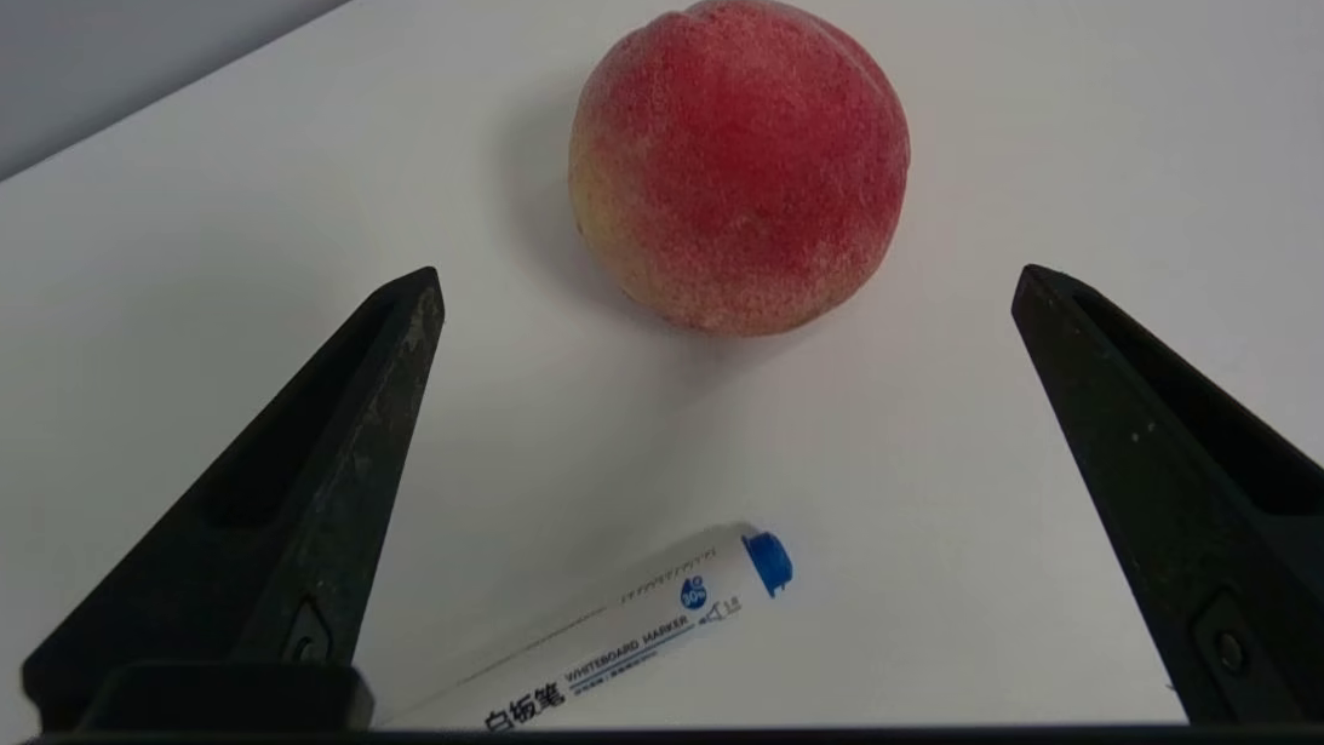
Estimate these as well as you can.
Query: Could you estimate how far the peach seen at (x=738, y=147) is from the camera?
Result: Depth: 149 millimeters.
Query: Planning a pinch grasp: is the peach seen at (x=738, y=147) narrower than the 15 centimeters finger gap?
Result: yes
